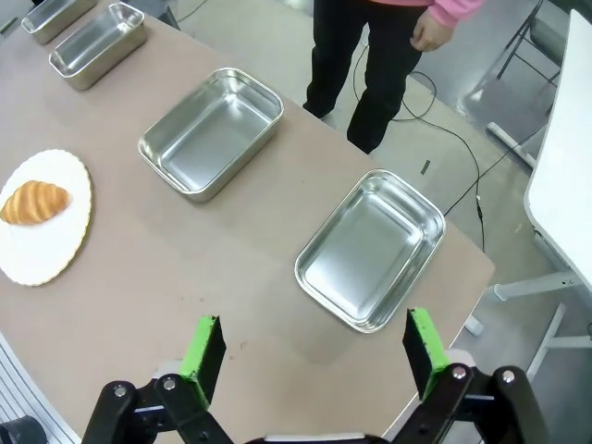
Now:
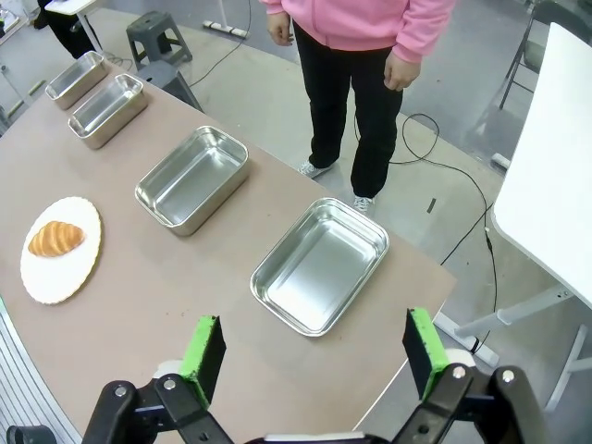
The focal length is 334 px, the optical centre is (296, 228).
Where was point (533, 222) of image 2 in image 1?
[561, 213]
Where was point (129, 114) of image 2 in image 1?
[126, 49]
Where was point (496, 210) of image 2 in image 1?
[531, 198]
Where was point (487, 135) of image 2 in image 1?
[484, 103]
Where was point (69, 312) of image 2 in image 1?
[55, 295]
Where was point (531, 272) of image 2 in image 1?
[517, 245]
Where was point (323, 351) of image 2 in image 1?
[365, 343]
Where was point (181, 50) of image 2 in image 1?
out of view
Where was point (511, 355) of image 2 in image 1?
[494, 325]
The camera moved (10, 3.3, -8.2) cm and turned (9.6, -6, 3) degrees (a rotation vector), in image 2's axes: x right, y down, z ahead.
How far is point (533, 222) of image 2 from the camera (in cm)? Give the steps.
Same point in image 1: (561, 213)
Lens distortion: too large to triangulate
Estimated depth ~ 51.1 cm
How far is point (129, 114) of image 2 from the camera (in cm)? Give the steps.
Same point in image 1: (126, 49)
Lens distortion: too large to triangulate
Estimated depth ~ 65.0 cm
